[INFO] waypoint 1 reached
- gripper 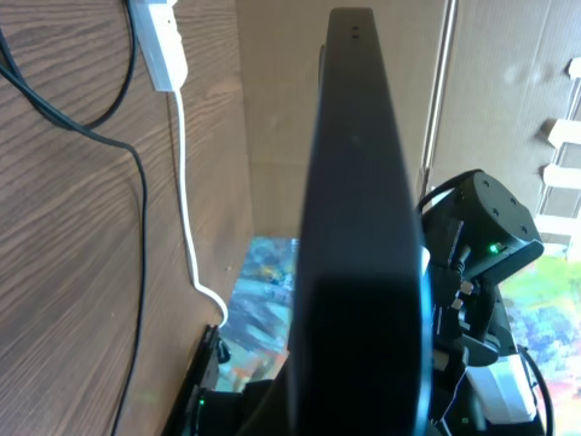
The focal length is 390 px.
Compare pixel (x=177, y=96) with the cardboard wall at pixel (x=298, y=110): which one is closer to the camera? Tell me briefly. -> That's pixel (x=177, y=96).
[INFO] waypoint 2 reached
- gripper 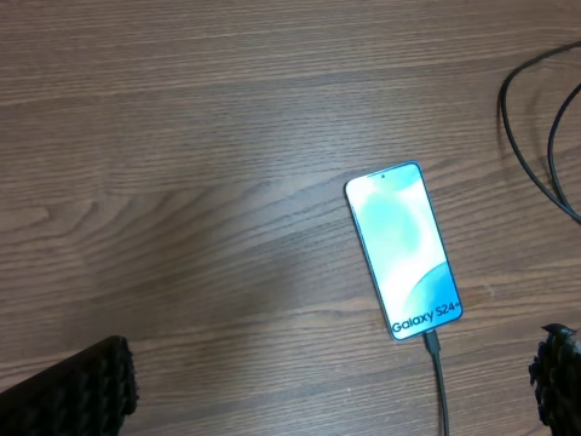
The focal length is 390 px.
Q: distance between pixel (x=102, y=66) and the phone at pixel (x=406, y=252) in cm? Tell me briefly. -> roughly 31.6cm
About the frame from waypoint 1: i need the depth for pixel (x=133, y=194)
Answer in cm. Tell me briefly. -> I'd say 44.4cm.
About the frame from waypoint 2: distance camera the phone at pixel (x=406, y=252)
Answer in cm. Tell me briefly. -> The phone at pixel (x=406, y=252) sits about 36.3cm away.
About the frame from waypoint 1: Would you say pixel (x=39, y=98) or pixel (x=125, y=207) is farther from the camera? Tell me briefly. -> Pixel (x=125, y=207) is farther.
